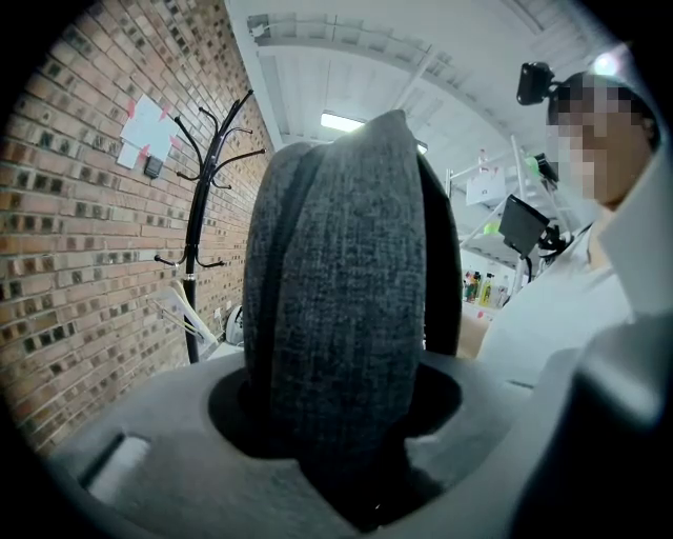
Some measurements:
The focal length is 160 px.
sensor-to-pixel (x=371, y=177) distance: 7.8 cm
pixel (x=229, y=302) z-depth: 156.5 cm
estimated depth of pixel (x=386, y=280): 7.2 cm
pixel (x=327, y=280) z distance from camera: 7.3 cm
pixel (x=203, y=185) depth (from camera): 44.2 cm
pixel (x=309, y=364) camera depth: 6.9 cm
